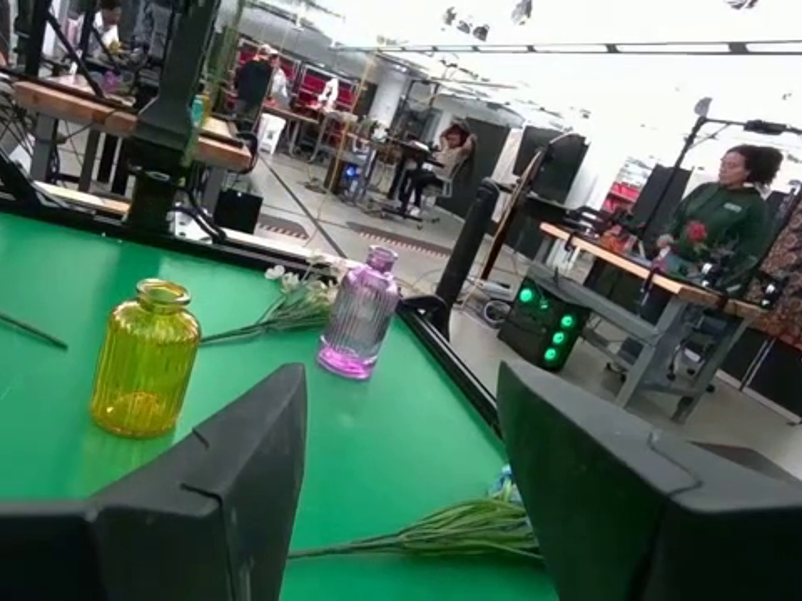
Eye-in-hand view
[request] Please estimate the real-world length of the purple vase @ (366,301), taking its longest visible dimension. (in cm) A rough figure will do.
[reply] about 14 centimeters
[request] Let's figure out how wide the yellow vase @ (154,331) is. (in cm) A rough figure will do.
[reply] about 6 centimeters
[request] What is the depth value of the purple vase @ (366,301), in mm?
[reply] about 527 millimeters
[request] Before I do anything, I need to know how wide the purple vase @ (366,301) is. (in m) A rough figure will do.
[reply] about 0.06 meters
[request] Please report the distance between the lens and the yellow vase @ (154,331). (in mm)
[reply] about 345 millimeters
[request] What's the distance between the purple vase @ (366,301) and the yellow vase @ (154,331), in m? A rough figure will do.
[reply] about 0.23 meters
